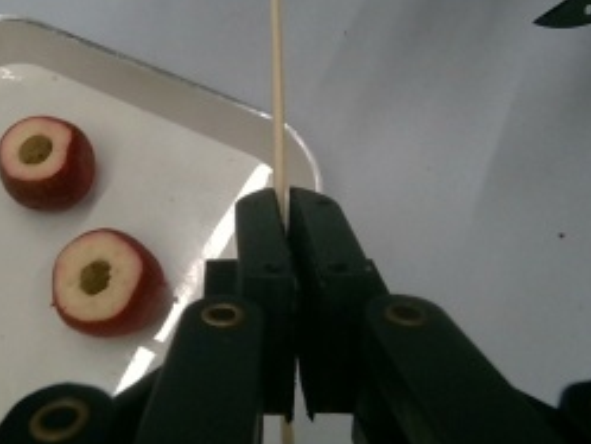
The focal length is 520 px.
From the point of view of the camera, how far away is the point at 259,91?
18.7 cm

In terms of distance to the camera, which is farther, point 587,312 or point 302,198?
point 587,312

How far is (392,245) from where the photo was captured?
16.9cm

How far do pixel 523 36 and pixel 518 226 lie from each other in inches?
3.03

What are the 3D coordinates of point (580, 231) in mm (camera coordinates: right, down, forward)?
(88, 3, 174)

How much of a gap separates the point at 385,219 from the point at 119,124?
97 millimetres

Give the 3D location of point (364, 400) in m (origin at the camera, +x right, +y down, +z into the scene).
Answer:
(0.009, 0.025, 0.076)

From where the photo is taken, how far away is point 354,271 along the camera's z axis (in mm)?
77

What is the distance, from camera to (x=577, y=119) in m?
0.19

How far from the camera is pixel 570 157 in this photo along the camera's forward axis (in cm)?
18.3

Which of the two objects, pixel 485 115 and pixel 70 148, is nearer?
pixel 70 148

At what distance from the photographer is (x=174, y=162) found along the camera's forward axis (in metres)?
0.17

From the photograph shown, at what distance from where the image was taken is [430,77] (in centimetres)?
19.3

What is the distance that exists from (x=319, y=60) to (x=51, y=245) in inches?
4.59

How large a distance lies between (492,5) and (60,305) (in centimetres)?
18.9

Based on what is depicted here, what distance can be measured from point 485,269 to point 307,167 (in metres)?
0.06

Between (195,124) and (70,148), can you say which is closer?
(70,148)

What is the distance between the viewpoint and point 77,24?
194 mm

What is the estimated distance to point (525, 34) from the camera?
20.1 cm

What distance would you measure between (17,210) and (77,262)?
4.3cm

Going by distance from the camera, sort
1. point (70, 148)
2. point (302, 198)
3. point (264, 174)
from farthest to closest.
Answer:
1. point (264, 174)
2. point (70, 148)
3. point (302, 198)

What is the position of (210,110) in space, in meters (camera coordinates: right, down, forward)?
(-0.029, -0.037, 0.168)

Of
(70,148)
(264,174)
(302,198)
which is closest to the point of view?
(302,198)
